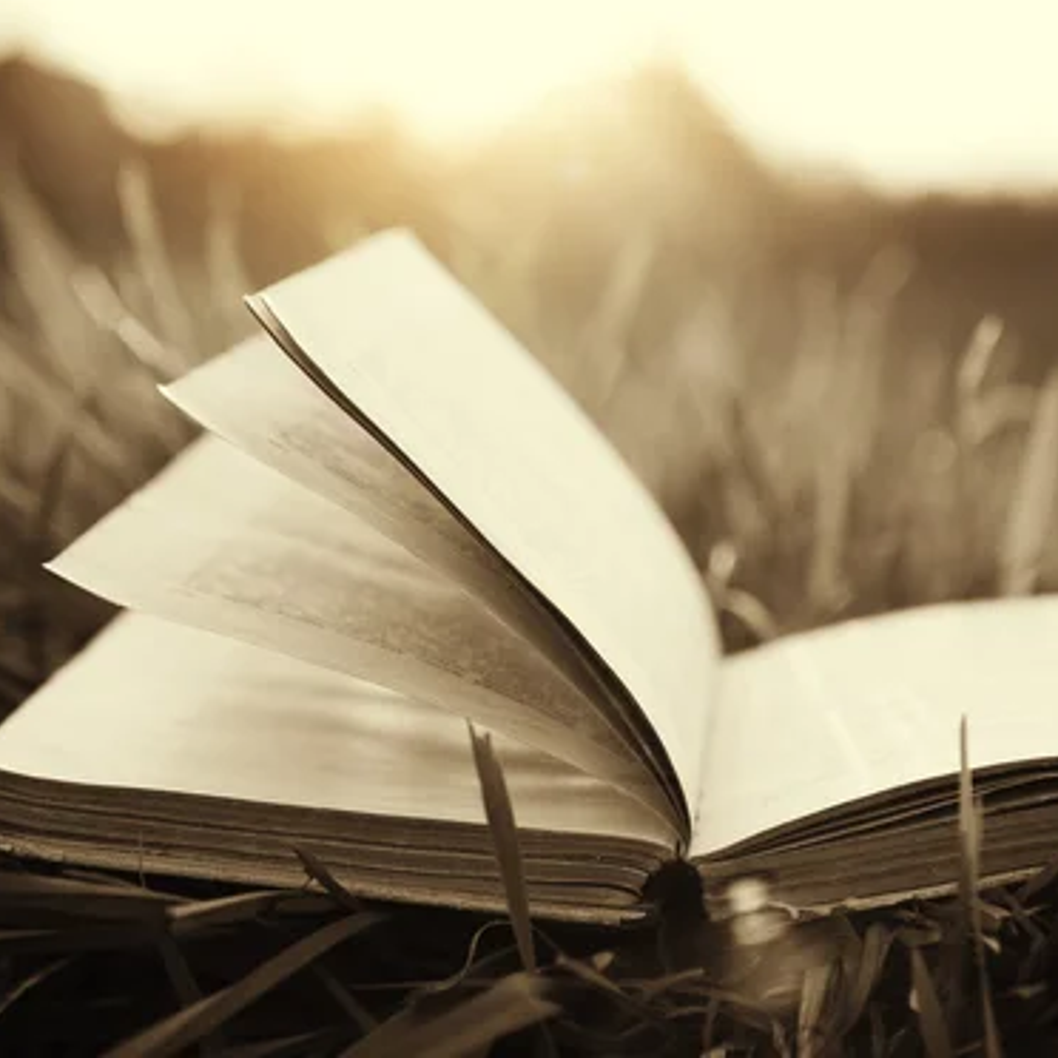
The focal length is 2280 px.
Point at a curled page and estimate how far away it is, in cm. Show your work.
Position in the image: (331, 604)
Opposite edges: (120, 507), (661, 792)
Apparent size = sqrt((661 - 120)^2 + (792 - 507)^2) = 611 px
Physical size: about 11.1 cm
Distance = focal length * physical size / apparent size = 2280 * 11.1 / 611 = 41.4 cm
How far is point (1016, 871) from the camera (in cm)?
39.9
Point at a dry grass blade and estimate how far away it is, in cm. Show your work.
Position in the image: (504, 843)
Opposite edges: (473, 726), (533, 968)
Apparent size = sqrt((533 - 473)^2 + (968 - 726)^2) = 249 px
Physical size: about 4.1 cm
Distance = focal length * physical size / apparent size = 2280 * 4.1 / 249 = 37.5 cm
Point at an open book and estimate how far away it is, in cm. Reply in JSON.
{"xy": [590, 666], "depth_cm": 39.2}
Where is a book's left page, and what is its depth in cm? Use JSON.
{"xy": [282, 783], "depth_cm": 39.7}
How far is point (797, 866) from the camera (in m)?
0.393
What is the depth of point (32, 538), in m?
0.568
